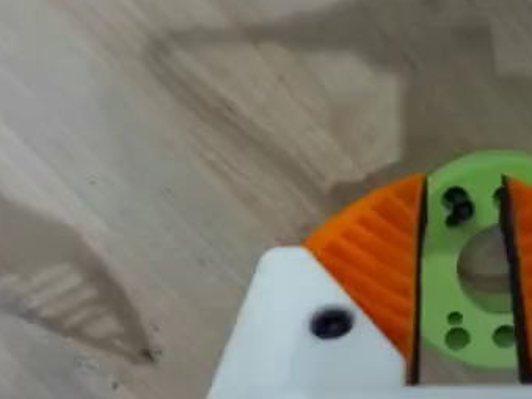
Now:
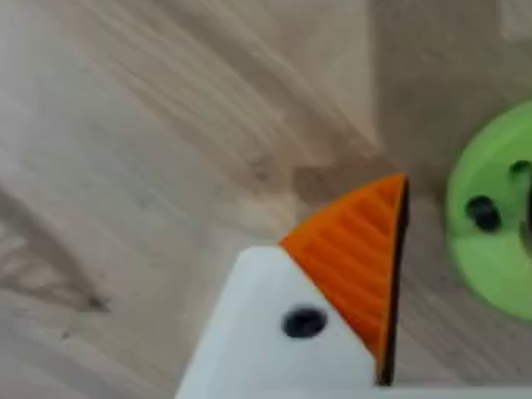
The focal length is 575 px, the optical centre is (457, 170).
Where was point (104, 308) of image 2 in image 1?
[154, 360]
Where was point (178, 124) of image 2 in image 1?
[240, 193]
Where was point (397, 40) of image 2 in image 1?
[428, 127]
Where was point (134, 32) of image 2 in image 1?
[214, 115]
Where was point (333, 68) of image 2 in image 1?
[373, 149]
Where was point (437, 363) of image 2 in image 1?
out of view
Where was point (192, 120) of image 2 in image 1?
[252, 189]
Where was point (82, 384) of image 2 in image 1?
out of view
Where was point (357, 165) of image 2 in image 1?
hidden
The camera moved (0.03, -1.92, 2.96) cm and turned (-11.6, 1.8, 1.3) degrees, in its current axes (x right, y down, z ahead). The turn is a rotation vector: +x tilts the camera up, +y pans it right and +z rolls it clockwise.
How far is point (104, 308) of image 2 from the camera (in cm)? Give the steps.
In image 1: (154, 360)
Lens distortion: small
Without the rotation = (154, 360) rotated by (11.6, -1.8, -1.3) degrees = (148, 246)
Shift in y = 246 - 308 = -62 px
Pixels from centre = 246 - 170 = 76 px
Depth = (focal length * move down - pixels from centre * move ahead) / shift = (575 * (-1.92) - 76 * 2.96) / (-62) = (-1104 - 224.96) / (-62) = -1328.96 / (-62) = 21.4 cm
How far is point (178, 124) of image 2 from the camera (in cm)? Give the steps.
In image 1: (240, 193)
Lens distortion: small
Without the rotation = (240, 193) rotated by (11.6, -1.8, -1.3) degrees = (216, 81)
Shift in y = 81 - 124 = -43 px
Pixels from centre = 81 - 170 = -89 px
Depth = (focal length * move down - pixels from centre * move ahead) / shift = (575 * (-1.92) - (-89) * 2.96) / (-43) = (-1104 - (-263.44)) / (-43) = -840.56 / (-43) = 19.5 cm
